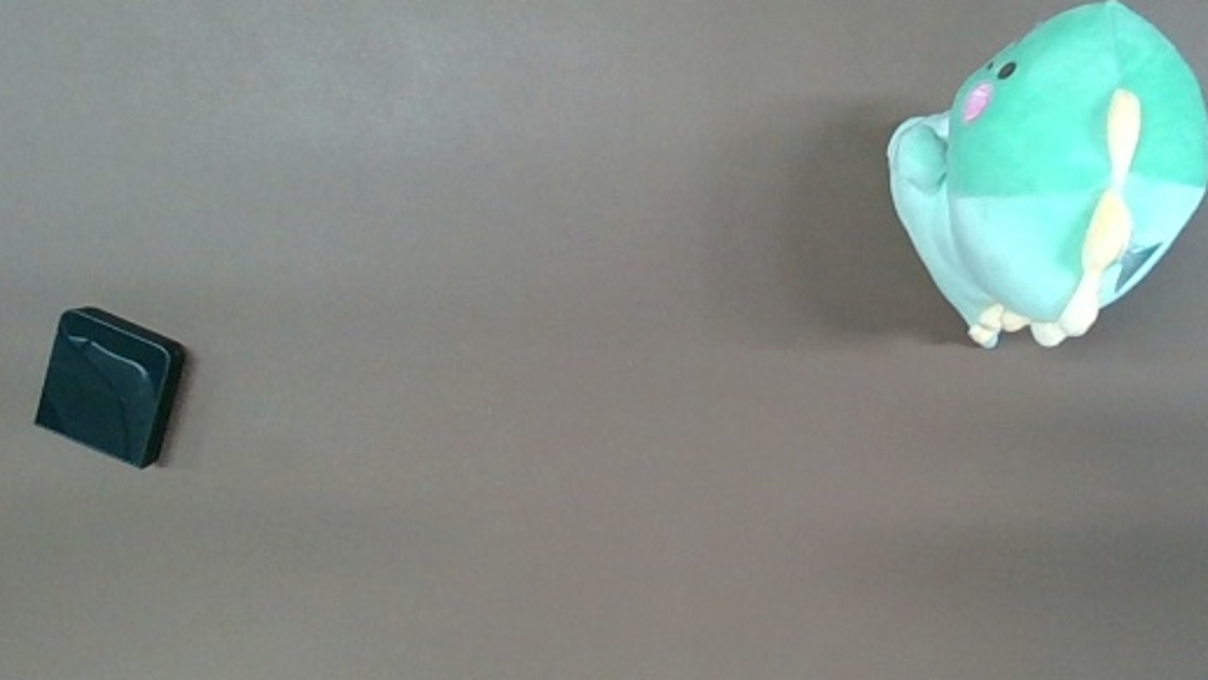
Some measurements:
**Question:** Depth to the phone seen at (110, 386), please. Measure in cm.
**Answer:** roughly 56 cm

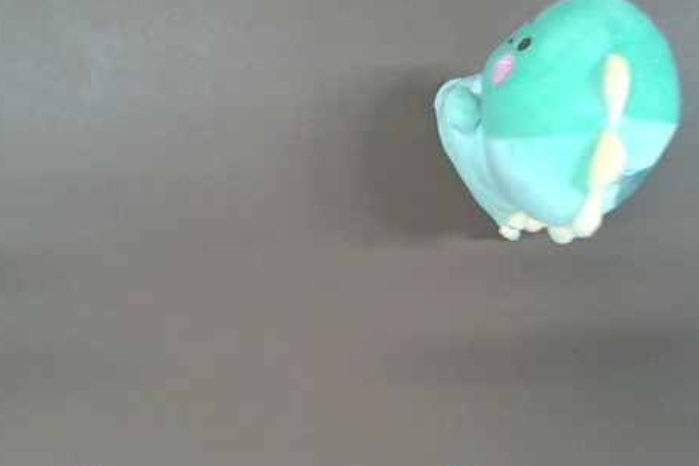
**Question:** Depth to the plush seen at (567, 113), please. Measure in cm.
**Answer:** roughly 31 cm

